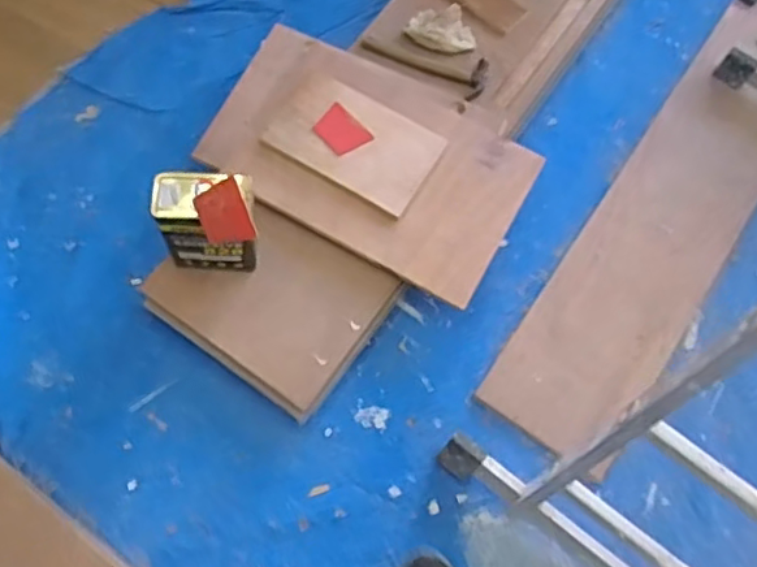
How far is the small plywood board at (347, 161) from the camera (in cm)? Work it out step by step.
Edges: (290, 102), (425, 179)
Actual size ≈ 32.3 cm
Apparent size = sqrt((425 - 290)^2 + (179 - 102)^2) = 155 px
Focal length ≈ 760 px
Depth = focal length * actual size / apparent size = 760 * 32.3 / 155 = 158.4 cm
